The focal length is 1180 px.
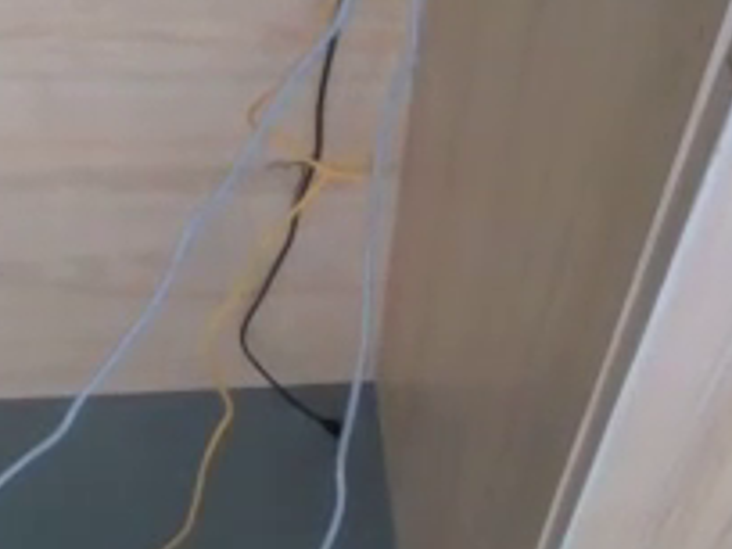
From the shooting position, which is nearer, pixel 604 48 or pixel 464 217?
pixel 604 48

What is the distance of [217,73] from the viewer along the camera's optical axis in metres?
0.963

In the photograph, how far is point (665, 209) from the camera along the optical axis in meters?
0.463

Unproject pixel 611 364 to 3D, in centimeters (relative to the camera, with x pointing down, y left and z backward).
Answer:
(4.0, -10.7, -52.9)

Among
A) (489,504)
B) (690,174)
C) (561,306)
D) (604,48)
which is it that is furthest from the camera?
(489,504)

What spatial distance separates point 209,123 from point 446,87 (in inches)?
9.37

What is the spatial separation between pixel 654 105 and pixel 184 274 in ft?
2.363

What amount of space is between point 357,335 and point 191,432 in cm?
19.1

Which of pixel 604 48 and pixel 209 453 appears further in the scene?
pixel 209 453

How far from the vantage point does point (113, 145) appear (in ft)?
3.296

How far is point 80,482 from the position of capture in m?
1.168

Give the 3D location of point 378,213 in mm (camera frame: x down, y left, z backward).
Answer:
(-51, -11, -1081)

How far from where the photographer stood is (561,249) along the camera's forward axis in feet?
1.940

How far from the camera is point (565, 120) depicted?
1.905 ft

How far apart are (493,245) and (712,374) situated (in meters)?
0.225

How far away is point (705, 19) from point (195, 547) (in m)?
0.844

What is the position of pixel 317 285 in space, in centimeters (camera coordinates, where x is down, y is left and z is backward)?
(1.4, 4.6, -113.9)

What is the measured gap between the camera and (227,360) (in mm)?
1217

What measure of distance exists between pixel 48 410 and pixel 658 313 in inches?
33.64

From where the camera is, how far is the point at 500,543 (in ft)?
2.390

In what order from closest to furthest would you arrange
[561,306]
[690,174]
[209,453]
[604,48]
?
[690,174]
[604,48]
[561,306]
[209,453]

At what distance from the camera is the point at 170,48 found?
3.092 ft

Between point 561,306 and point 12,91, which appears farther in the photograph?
point 12,91
